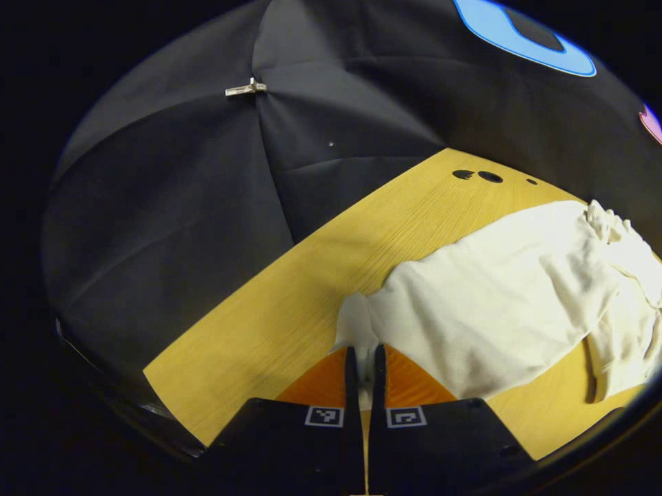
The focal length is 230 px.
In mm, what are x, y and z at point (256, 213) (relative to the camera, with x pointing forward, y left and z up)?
(535, 191, 98)

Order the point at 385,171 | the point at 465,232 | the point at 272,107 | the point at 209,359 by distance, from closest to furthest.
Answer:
the point at 209,359 → the point at 465,232 → the point at 272,107 → the point at 385,171

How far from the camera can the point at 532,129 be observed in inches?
9.59

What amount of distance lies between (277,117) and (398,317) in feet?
1.71

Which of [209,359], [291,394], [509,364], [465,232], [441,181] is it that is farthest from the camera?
[441,181]

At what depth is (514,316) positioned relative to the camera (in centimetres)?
13.4

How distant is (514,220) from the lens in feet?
0.73

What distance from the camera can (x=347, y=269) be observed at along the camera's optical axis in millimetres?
214

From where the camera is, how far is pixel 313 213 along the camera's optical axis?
23.06 inches

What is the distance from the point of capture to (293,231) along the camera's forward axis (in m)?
0.62

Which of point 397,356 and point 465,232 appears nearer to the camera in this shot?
point 397,356

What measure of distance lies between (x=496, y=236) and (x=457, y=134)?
0.38 m

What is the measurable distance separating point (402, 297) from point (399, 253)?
0.06 m

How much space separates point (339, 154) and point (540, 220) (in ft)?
1.51

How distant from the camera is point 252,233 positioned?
550 millimetres

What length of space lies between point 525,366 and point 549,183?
511mm

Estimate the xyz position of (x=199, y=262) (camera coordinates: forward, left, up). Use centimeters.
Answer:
(49.0, 33.7, -3.7)

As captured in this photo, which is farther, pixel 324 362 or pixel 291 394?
pixel 324 362

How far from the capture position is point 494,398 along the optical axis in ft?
0.30

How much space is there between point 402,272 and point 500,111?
1.497 feet

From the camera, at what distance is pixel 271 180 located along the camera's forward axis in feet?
1.70

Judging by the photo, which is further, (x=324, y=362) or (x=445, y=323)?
(x=445, y=323)

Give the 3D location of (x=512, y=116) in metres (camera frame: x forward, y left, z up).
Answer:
(0.258, -0.352, 0.322)
